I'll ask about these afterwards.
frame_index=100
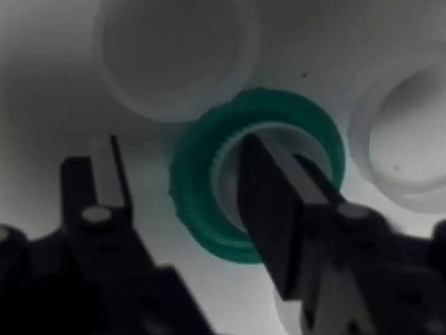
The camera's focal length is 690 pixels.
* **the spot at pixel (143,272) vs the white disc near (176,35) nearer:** spot at pixel (143,272)
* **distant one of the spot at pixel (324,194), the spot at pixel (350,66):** spot at pixel (350,66)
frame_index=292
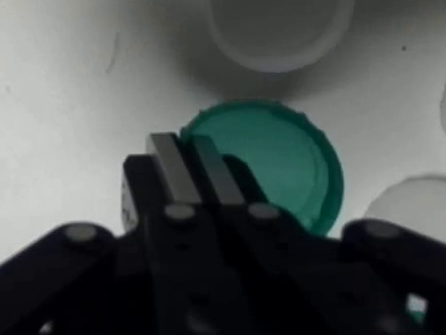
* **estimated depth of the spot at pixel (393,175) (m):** 0.232
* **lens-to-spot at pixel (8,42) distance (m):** 0.203
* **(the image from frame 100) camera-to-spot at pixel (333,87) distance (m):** 0.192
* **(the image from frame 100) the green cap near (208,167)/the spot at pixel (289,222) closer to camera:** spot at pixel (289,222)
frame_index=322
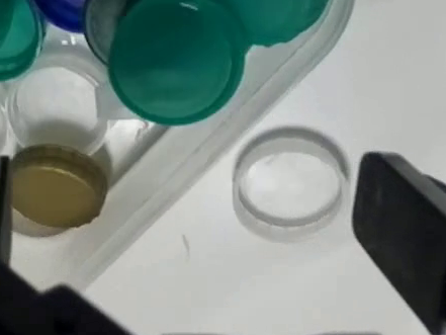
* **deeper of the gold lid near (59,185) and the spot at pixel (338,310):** spot at pixel (338,310)
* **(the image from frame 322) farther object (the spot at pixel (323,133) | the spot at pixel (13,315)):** spot at pixel (323,133)
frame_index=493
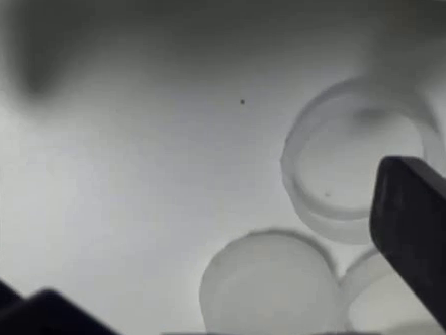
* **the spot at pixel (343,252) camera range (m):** 0.217
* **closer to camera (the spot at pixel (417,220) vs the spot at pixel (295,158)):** spot at pixel (417,220)
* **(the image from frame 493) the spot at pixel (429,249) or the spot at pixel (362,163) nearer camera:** spot at pixel (429,249)
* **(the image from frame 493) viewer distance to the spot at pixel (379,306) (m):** 0.225
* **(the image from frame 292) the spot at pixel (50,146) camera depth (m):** 0.216
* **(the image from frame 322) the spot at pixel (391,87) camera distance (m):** 0.253
